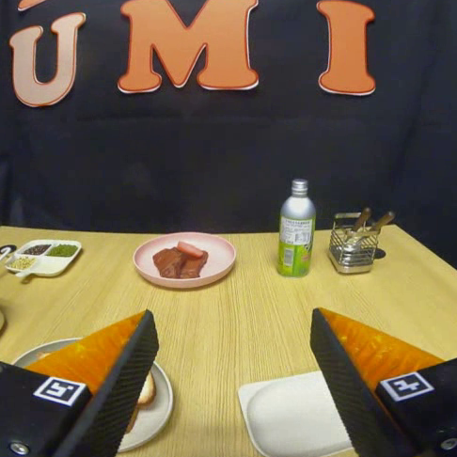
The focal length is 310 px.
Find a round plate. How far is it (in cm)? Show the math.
Location: (219, 249)
Endpoints: (133, 260), (234, 260)
Size in the image = 234 - 133 = 101 px
True size: about 20.1 cm
Distance from the camera = focal length * true size / size in the image = 310 * 20.1 / 101 = 61.7 cm
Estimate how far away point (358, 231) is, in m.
0.496
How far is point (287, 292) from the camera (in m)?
0.485
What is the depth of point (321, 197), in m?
0.792
